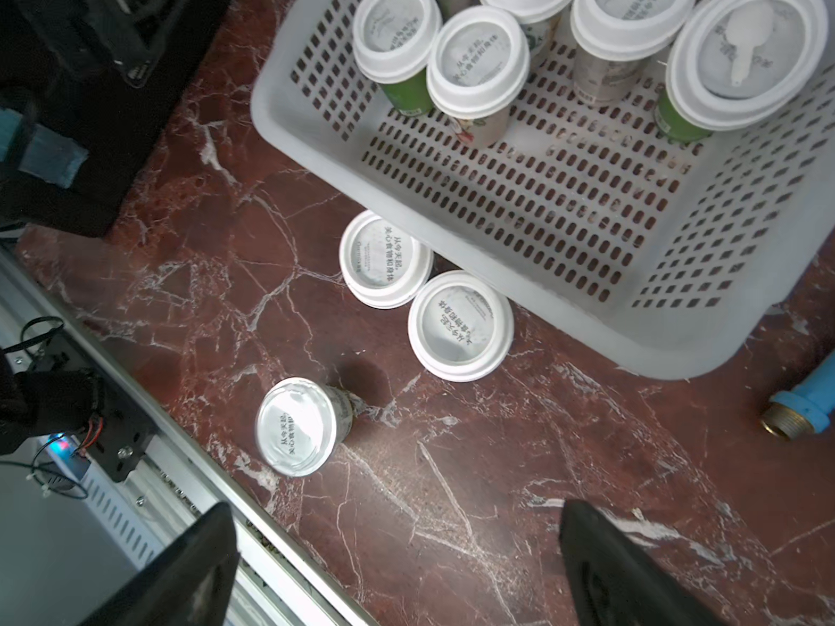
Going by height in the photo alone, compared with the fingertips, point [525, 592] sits lower.
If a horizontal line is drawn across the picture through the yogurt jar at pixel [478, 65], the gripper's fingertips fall below it.
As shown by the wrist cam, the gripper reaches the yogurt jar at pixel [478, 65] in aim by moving up.
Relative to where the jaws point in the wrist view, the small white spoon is 0.137 meters up.
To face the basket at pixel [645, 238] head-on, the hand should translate 0.193 meters right and 0.012 meters up.
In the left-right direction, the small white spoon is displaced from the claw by 0.207 meters right.
